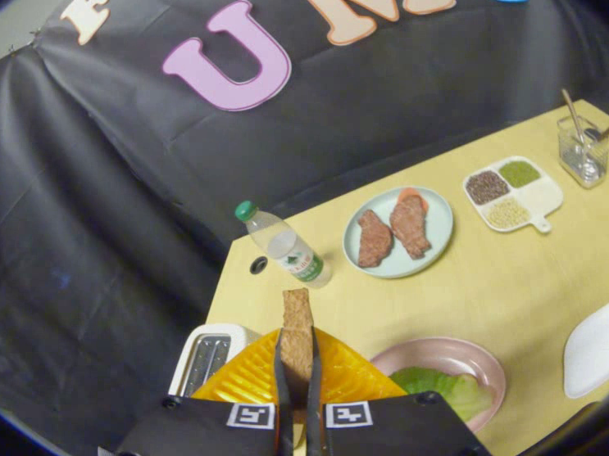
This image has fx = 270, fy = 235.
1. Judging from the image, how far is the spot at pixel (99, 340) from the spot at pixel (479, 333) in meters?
Somewhere around 0.826 m.
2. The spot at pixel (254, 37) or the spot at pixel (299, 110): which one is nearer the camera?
Should be the spot at pixel (254, 37).
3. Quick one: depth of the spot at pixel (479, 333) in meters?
The spot at pixel (479, 333) sits about 0.268 m away.
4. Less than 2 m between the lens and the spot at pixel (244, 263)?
Yes
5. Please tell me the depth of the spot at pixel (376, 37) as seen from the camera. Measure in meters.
That's 0.433 m.
